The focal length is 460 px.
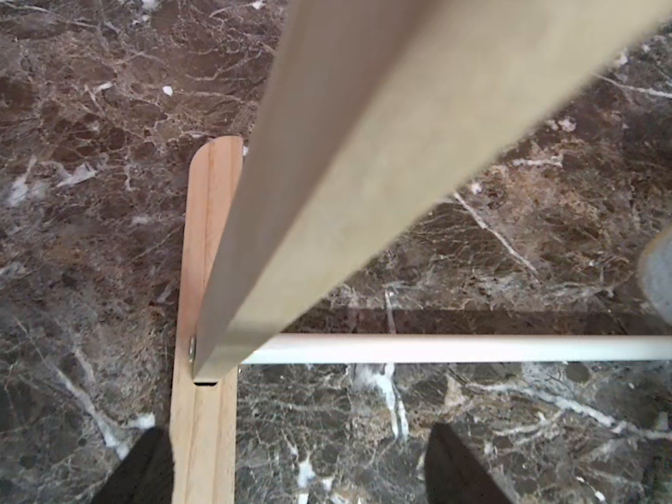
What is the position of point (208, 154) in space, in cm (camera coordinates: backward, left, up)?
(-25.2, 7.3, 5.2)

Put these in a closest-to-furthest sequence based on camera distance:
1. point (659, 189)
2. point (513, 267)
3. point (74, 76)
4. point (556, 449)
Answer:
point (74, 76), point (556, 449), point (513, 267), point (659, 189)

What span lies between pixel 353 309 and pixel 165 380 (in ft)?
0.343

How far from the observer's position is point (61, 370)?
0.696ft

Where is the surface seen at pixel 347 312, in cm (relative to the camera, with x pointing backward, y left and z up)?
(-26.6, -0.5, -3.0)

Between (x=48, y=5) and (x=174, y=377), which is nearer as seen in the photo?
(x=174, y=377)

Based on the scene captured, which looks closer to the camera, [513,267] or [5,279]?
[5,279]

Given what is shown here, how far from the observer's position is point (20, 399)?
204 millimetres

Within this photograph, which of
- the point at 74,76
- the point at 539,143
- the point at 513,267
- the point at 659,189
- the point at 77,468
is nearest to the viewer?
the point at 77,468

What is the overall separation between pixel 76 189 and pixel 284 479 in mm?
174

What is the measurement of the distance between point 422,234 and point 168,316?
0.157 meters

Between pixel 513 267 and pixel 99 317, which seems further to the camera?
pixel 513 267

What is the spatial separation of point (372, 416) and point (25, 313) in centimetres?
17.9

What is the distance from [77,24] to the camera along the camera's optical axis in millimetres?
259

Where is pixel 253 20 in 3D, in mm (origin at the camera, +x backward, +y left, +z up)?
(-301, 58, 152)

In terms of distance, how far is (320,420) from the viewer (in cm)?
24.5

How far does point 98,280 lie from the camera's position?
8.93 inches

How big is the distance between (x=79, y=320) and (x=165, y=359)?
4.5cm

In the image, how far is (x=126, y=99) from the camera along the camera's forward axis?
0.843ft

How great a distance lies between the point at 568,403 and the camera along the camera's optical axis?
29.4cm

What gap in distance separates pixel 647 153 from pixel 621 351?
0.163 meters

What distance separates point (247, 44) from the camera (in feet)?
0.967

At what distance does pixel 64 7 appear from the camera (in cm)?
26.0
